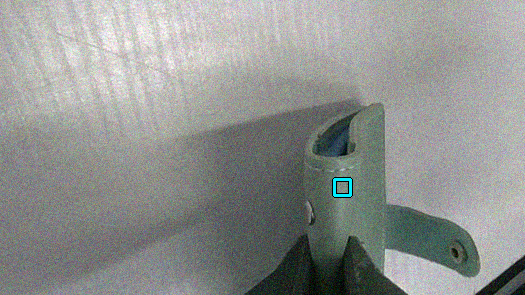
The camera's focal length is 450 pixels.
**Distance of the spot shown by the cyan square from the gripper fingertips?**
about 43 mm

